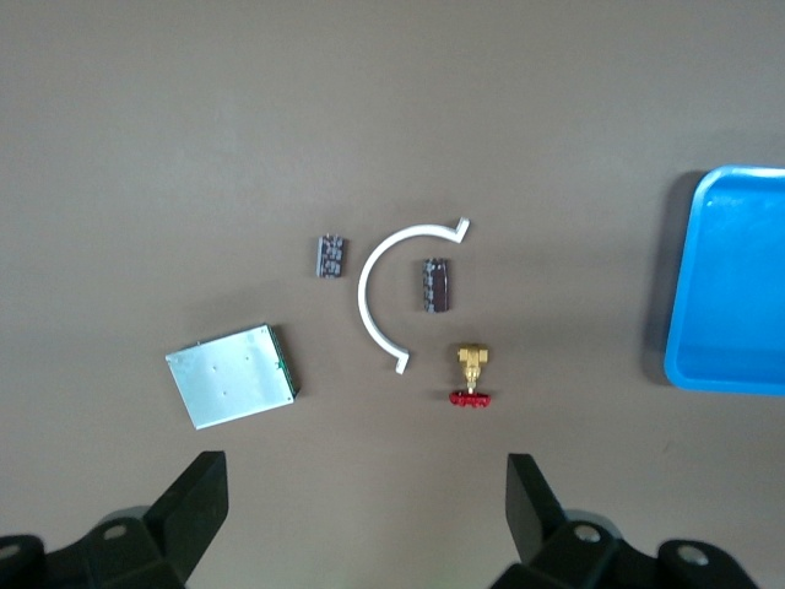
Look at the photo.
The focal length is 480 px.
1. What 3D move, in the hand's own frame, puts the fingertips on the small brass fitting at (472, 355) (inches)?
right: 4.0 / down: 1.6 / forward: 15.9
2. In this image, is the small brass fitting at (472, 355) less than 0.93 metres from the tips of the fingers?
Yep
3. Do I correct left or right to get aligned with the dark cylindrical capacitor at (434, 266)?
right
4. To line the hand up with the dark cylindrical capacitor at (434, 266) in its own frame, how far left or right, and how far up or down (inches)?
right: 2.1 / up: 2.6
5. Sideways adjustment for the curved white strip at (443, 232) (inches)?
right: 2.5
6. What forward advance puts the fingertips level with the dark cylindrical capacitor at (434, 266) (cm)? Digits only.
39.1
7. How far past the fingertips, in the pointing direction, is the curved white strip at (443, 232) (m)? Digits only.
0.390
